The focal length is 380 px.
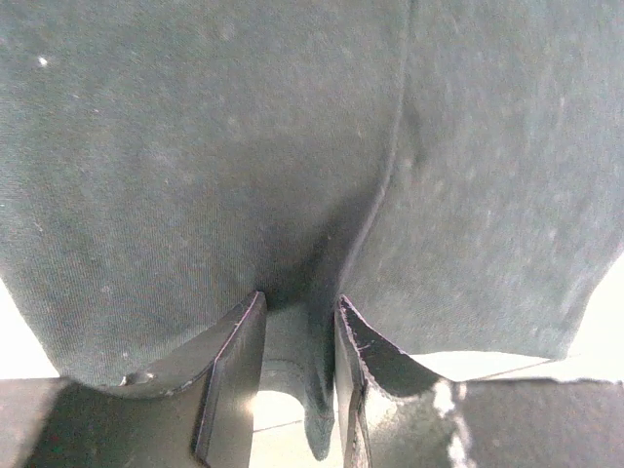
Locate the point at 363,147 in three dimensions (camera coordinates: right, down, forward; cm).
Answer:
(1.5, -3.0, 12.7)

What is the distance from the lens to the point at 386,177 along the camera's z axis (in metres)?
0.135

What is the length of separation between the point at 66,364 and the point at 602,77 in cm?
22.1

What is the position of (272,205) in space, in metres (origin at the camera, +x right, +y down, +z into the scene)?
(-0.016, -0.011, 0.130)

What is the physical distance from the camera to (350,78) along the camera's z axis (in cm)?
11.5

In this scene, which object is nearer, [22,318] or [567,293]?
[22,318]

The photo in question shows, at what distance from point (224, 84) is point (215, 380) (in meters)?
0.080

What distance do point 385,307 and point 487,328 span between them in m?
0.065

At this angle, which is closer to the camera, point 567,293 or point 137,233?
point 137,233

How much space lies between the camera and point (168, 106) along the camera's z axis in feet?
0.350

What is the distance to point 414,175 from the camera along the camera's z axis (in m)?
0.139

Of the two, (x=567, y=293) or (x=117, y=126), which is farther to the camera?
(x=567, y=293)

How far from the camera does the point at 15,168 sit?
0.337ft

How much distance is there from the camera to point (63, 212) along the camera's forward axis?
111mm

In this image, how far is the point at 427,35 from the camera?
4.42 inches

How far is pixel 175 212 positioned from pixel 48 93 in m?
0.045

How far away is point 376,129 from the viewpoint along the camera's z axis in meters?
0.125

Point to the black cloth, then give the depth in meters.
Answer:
(196,146), 0.114 meters
